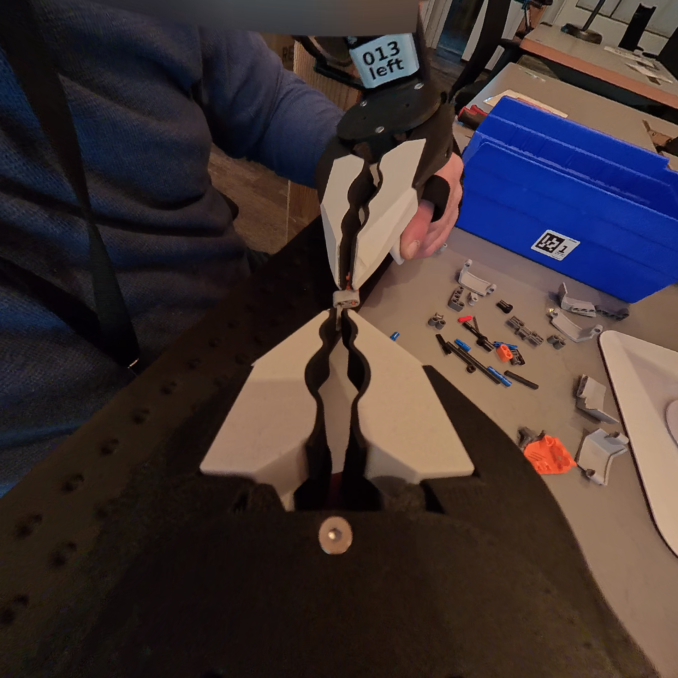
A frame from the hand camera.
(1) Which is the more faraway one, the blue bin at pixel column 572, row 205 or the surface at column 621, row 424?
Solution: It would be the blue bin at pixel column 572, row 205.
(2) Depth to the surface at column 269, row 206, please. No need to be exact.
Solution: Roughly 1608 millimeters from the viewpoint.
(3) I want the one farther from the camera, the surface at column 285, row 559 or the grey connector at pixel column 345, row 297.
Solution: The grey connector at pixel column 345, row 297 is farther.
(4) Camera distance of the surface at column 529, row 661? No need to be exact.
Solution: I'd estimate 37 millimeters.
